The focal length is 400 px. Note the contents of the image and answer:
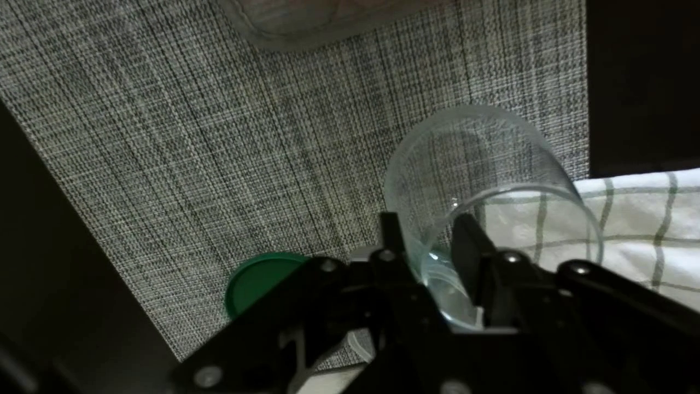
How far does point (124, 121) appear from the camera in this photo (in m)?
0.24

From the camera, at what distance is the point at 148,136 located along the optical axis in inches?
9.71

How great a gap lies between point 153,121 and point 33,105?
70 millimetres

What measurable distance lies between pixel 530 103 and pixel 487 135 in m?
0.03

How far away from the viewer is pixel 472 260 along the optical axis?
0.14 m

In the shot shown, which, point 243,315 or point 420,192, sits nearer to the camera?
point 243,315

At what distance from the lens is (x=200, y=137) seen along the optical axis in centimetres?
24.7

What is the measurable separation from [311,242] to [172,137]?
0.11 metres

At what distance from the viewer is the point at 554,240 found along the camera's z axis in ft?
0.89

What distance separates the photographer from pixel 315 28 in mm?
214

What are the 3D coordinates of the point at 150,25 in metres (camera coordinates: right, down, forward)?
(-0.109, -0.094, 0.217)

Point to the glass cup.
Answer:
[430, 159]

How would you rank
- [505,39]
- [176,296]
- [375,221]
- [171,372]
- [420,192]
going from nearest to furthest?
[171,372] → [505,39] → [420,192] → [375,221] → [176,296]

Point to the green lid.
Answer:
(261, 282)

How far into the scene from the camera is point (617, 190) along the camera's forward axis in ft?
0.83

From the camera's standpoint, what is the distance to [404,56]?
0.738 ft

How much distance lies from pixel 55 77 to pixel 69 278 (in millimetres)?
151

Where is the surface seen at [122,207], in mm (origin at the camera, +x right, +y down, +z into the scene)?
(-154, 6, 269)

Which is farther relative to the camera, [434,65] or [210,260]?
[210,260]
